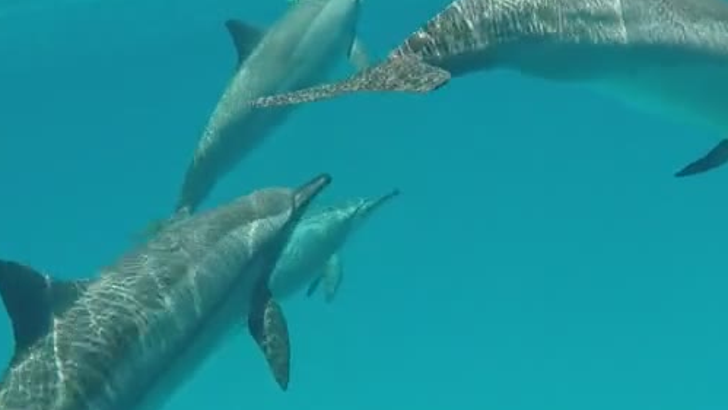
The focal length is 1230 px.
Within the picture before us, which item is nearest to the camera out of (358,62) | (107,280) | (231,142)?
(107,280)

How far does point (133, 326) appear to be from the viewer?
247 inches

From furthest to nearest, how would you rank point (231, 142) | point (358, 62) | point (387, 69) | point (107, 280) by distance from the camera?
point (358, 62)
point (231, 142)
point (107, 280)
point (387, 69)

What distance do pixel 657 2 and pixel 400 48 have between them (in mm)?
1862

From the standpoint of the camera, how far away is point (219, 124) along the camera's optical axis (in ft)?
32.8

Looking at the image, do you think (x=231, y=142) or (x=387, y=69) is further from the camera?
(x=231, y=142)

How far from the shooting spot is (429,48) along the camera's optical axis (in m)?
5.73

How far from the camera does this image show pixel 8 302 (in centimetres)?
607

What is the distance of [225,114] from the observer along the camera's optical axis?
393 inches

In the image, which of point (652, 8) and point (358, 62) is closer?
point (652, 8)

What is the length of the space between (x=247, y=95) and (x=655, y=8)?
13.4 ft

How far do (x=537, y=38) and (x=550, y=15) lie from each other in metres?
0.15

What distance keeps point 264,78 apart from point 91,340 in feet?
14.3

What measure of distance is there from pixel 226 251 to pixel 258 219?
43 cm

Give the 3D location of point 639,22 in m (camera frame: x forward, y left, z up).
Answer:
(6.64, -1.48, 0.98)

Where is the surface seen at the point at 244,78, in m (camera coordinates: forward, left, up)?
(10.17, 0.99, 1.05)

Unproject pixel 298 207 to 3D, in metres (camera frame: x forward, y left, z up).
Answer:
(7.63, 0.41, -0.02)

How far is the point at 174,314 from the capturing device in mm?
6566

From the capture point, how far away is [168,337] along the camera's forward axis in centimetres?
646

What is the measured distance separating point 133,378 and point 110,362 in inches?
6.3

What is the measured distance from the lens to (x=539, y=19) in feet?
19.8

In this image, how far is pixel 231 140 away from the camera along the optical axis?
32.6ft

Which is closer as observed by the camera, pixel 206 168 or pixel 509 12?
pixel 509 12
